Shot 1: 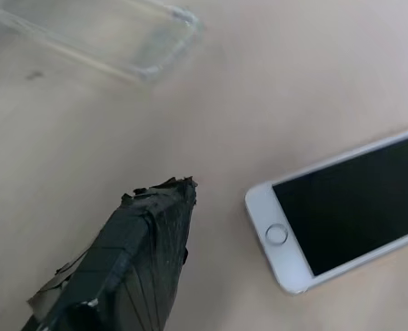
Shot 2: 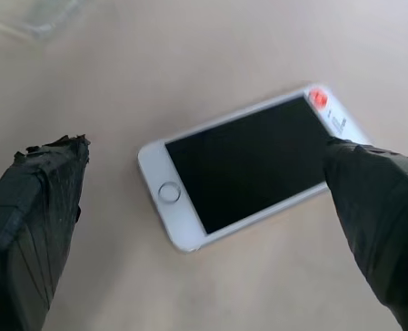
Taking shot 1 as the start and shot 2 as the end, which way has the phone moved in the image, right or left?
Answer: left
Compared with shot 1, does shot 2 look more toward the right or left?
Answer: right
